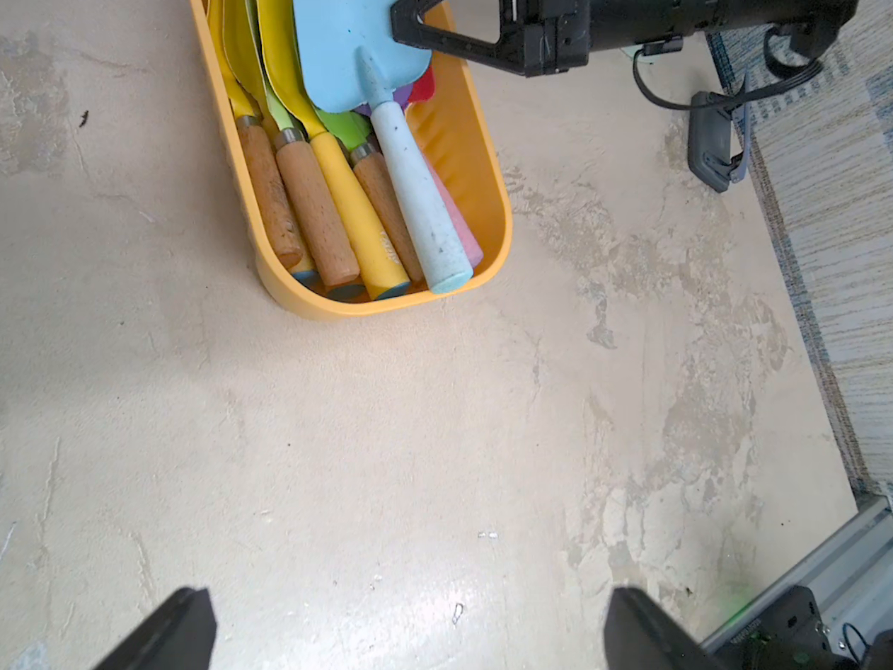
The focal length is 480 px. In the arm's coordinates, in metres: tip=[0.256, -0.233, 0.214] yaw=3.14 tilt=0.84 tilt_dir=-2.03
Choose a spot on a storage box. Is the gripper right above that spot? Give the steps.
Storage box: at (446, 119)
Spot straight below the gripper: (258, 529)
Offset right in the image ≈ 0.101 m
Offset up in the image ≈ 0.249 m
Image right, in the arm's axes = (cos(yaw), sin(yaw)) = (cos(3.14), sin(3.14)) = (-1.000, 0.002)
Image up, in the arm's axes = (-sin(yaw), cos(yaw)) = (-0.002, -1.000)
Move = offset right × image right + offset up × image up = 0.101 × (-1.000, 0.002) + 0.249 × (-0.002, -1.000) = (-0.101, -0.249) m
Target = tip + move = (0.256, -0.233) + (-0.101, -0.249) = (0.155, -0.482) m
Distance to move = √((-0.101)² + (-0.249)²) = 0.269 m
Lined up (within 0.02 m)? 0.269 ≥ 0.02, so no
